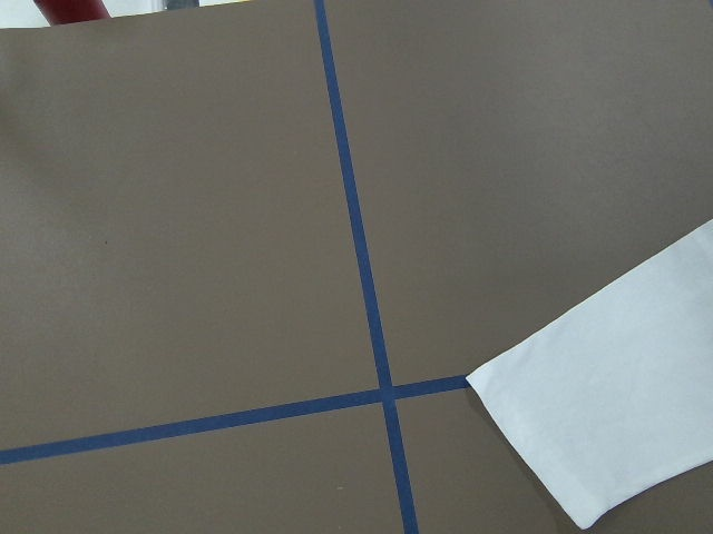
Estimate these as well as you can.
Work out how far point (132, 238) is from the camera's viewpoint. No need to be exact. approx. 0.43 metres
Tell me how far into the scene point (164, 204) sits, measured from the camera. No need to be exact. approx. 0.44 metres
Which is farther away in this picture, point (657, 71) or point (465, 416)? point (657, 71)
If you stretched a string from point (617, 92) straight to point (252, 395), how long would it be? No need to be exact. approx. 0.43 metres
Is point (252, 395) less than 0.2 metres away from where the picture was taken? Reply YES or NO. NO
